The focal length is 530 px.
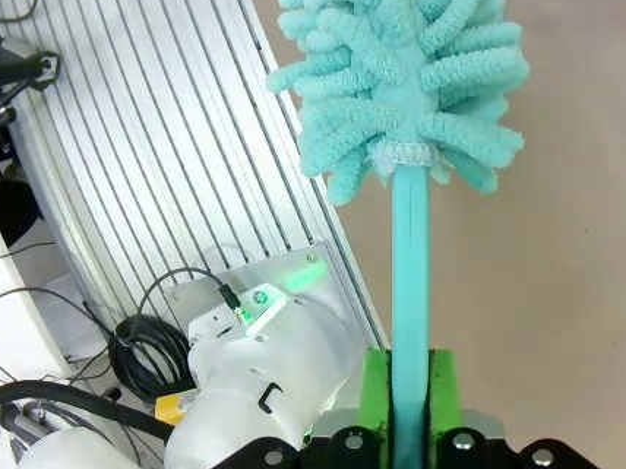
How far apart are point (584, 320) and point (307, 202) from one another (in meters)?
0.31

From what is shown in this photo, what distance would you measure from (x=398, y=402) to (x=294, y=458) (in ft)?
0.11

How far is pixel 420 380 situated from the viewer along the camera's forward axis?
0.401 ft

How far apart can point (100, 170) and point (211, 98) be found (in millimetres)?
203

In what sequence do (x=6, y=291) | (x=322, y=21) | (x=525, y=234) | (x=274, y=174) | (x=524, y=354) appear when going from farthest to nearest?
(x=6, y=291) → (x=274, y=174) → (x=524, y=354) → (x=525, y=234) → (x=322, y=21)

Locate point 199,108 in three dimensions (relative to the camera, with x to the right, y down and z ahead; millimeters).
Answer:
(-129, -140, 576)

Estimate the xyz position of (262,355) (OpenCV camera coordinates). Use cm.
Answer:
(-5.2, 12.2, 52.3)

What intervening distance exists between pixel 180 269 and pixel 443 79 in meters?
0.59

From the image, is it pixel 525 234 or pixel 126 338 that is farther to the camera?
pixel 126 338

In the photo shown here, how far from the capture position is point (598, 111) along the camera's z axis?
1.036ft

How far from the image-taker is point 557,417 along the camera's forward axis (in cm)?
41.2

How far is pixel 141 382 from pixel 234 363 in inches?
12.24

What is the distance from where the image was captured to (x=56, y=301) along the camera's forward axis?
74.0 cm

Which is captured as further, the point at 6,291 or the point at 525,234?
the point at 6,291

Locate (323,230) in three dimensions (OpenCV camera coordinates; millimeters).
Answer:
(12, -5, 576)

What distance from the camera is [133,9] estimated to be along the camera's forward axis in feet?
1.83

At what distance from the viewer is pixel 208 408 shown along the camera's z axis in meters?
0.46

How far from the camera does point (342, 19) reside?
0.12 meters

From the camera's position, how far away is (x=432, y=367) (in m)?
0.13

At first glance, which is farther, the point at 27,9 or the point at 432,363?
the point at 27,9

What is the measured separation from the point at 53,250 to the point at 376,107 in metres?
0.76

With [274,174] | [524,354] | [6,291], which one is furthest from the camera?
[6,291]

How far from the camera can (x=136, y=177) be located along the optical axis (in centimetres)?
64.1
